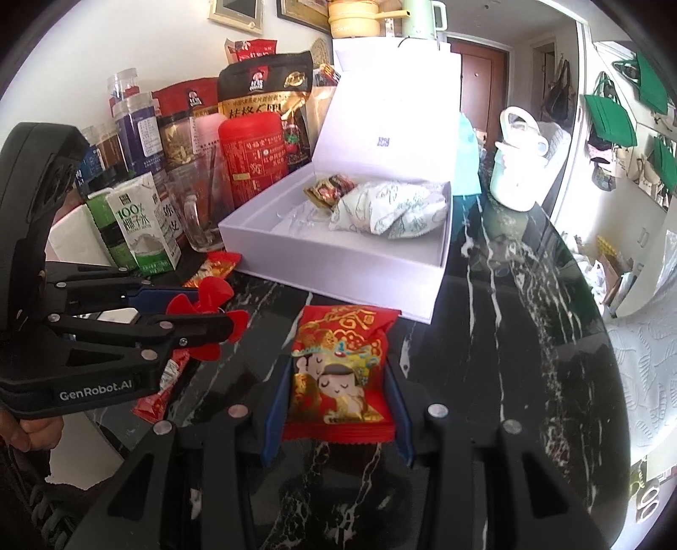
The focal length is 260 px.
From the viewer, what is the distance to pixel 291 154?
41.9cm

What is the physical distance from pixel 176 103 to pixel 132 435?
0.556 meters

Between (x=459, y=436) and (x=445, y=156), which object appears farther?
(x=445, y=156)

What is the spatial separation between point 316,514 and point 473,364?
16.1cm

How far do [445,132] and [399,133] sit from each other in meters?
0.073

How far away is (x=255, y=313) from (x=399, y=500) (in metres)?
0.196

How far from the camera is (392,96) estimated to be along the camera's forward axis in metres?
0.340

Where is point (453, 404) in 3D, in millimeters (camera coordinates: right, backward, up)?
(85, -163, -81)

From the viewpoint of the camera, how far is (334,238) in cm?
31.1

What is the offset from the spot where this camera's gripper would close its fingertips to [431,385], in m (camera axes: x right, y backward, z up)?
(0.070, -0.046, -0.032)

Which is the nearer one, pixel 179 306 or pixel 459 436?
pixel 459 436

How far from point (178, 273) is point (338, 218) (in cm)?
21.5

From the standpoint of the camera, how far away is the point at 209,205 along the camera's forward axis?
26.9cm

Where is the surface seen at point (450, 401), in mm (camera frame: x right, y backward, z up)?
(84, -164, -79)

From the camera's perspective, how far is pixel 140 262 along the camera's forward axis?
0.892ft

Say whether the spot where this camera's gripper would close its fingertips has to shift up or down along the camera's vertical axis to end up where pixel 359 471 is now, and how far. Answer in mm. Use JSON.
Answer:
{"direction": "down", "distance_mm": 76}

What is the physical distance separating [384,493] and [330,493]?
33 mm

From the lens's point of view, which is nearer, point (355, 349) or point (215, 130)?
point (355, 349)

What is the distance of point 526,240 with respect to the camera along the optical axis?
0.314 meters

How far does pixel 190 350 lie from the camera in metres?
0.142

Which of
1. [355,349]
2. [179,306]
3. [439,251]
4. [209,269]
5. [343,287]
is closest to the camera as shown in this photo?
[355,349]

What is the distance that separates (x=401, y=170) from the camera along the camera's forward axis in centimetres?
34.4

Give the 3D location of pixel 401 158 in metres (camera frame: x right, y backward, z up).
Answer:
(0.098, -0.341, 0.200)

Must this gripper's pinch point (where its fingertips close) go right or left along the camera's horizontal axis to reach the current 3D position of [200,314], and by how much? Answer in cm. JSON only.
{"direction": "left", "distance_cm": 7.7}

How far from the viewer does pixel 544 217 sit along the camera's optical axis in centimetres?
37.8

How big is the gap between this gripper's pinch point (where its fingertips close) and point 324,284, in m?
0.119

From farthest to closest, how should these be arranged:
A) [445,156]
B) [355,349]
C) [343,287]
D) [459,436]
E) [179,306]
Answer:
1. [445,156]
2. [343,287]
3. [179,306]
4. [355,349]
5. [459,436]
